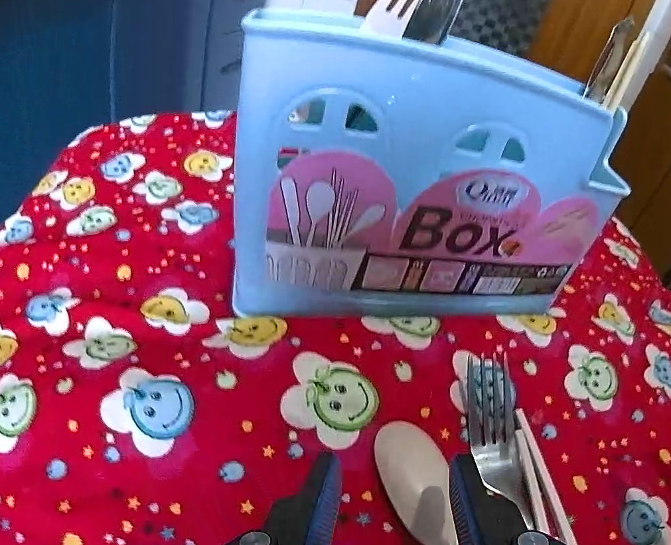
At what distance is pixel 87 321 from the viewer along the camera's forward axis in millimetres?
187

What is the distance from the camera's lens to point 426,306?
20.3 cm

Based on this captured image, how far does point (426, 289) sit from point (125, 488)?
16.0 cm

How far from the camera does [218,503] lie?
0.423 feet

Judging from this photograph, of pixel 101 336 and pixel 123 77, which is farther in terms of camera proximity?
pixel 123 77

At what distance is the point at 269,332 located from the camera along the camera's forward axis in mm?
181

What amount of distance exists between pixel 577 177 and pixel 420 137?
0.253 ft

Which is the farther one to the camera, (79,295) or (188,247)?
(188,247)

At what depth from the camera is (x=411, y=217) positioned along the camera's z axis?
16.2 centimetres

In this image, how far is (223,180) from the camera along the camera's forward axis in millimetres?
299

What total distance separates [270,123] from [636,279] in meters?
0.33

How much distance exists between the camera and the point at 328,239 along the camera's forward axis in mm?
170

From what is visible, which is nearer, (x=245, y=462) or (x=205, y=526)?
(x=205, y=526)

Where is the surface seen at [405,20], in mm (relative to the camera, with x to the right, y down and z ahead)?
(25, -113, 155)

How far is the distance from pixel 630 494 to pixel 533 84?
19.4 cm

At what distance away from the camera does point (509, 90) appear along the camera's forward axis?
128 mm

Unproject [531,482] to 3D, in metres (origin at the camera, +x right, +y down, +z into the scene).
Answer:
(0.081, 0.086, 0.141)

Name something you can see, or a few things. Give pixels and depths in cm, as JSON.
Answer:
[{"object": "steel fork", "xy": [490, 428], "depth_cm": 16.2}, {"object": "smooth cream plastic spoon", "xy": [417, 488], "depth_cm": 13.2}]
